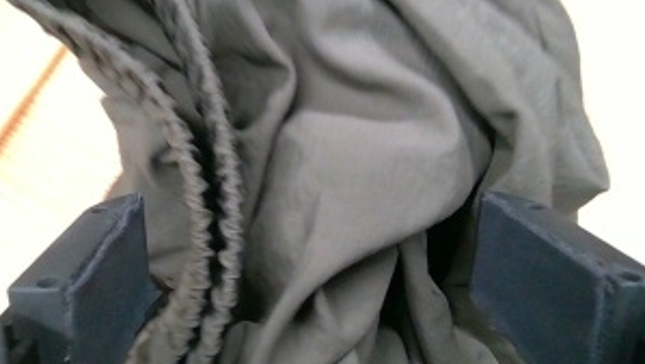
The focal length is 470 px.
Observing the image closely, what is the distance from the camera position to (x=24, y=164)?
0.187m

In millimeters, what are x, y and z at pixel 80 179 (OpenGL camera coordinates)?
(-103, 1, -188)

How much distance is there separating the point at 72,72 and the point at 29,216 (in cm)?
7.5

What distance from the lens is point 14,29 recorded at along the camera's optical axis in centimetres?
17.5

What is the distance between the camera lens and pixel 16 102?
19.1cm

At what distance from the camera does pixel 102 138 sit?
0.652 feet

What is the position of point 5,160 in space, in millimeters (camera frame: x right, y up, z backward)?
(-136, 9, -187)

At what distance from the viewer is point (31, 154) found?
0.190 meters

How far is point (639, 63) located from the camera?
0.827 ft

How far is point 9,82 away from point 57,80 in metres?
0.027

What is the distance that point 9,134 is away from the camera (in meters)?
0.192

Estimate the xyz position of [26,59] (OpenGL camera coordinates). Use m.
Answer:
(-0.127, 0.053, -0.188)

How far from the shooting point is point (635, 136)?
0.231 metres

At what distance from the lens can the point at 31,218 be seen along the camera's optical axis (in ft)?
0.582
